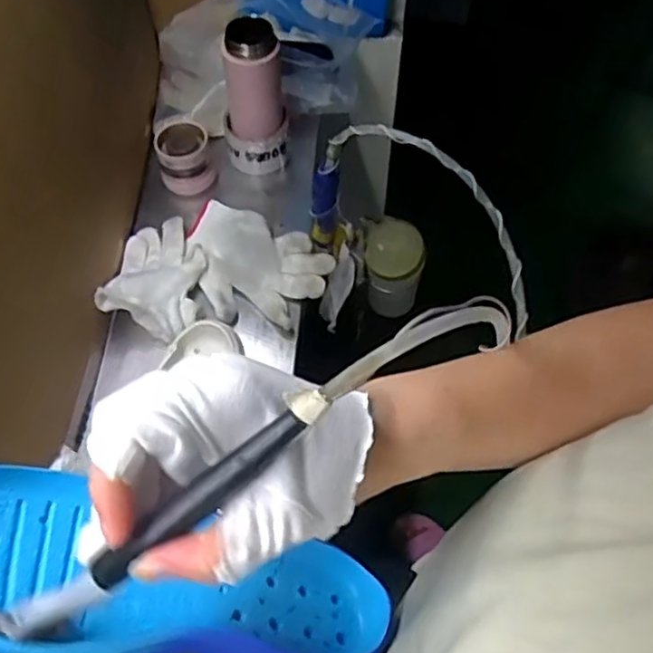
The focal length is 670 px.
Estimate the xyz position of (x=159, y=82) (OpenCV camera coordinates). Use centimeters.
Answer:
(-22.8, -33.1, 91.0)

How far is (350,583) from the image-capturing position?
1.206 feet

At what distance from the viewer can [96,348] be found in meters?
0.718

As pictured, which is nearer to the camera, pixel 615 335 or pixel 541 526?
pixel 541 526

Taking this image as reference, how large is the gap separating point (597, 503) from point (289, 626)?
16.8 cm

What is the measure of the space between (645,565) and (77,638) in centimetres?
21.4

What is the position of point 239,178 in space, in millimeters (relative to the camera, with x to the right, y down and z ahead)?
(-116, -195, 886)

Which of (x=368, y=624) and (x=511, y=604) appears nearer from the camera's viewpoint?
(x=511, y=604)

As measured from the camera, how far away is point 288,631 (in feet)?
1.097

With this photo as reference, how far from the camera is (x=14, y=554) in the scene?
28.6cm

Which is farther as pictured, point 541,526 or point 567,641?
point 541,526

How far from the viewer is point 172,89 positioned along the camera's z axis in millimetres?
926

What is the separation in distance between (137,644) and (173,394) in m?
0.125

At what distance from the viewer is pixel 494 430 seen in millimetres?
300

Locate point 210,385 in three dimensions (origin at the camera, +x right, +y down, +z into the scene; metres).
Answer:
(-0.043, 0.021, 0.243)

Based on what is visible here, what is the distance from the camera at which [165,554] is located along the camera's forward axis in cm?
23.9

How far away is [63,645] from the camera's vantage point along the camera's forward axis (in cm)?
26.1

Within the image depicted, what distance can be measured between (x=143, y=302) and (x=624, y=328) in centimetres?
50.5

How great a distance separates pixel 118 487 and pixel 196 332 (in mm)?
477

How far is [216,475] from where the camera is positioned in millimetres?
240

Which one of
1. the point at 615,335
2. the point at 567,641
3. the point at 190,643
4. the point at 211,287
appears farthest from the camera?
the point at 211,287

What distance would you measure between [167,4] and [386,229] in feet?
1.360

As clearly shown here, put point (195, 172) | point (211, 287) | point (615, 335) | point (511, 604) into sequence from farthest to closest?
point (195, 172), point (211, 287), point (615, 335), point (511, 604)
